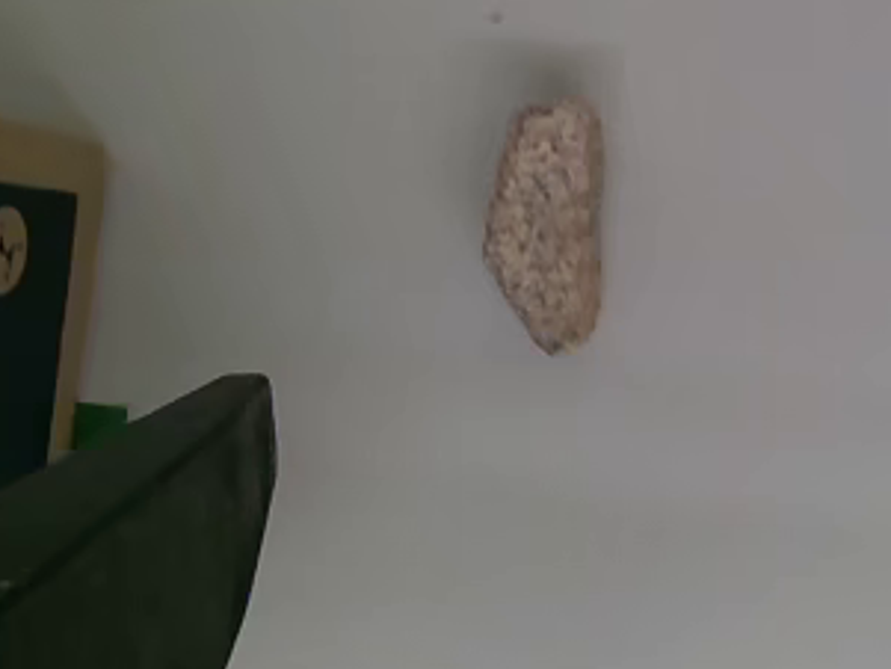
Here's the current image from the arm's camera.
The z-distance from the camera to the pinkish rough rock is 12 in.
